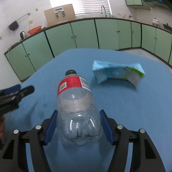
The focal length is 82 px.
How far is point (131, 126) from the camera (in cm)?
10.6
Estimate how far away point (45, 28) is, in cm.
93.9
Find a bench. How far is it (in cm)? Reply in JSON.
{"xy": [132, 112], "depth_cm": 12.2}
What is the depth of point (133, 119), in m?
0.112
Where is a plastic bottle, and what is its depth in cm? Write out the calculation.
Location: (75, 100)
Opposite edges: (58, 108), (95, 106)
Size in the image = sqrt((95 - 58)^2 + (108 - 106)^2) = 37 px
Physical size: about 5.1 cm
Depth = focal length * physical size / size in the image = 82 * 5.1 / 37 = 11.3 cm
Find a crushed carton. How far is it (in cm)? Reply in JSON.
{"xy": [117, 72], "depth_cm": 16.7}
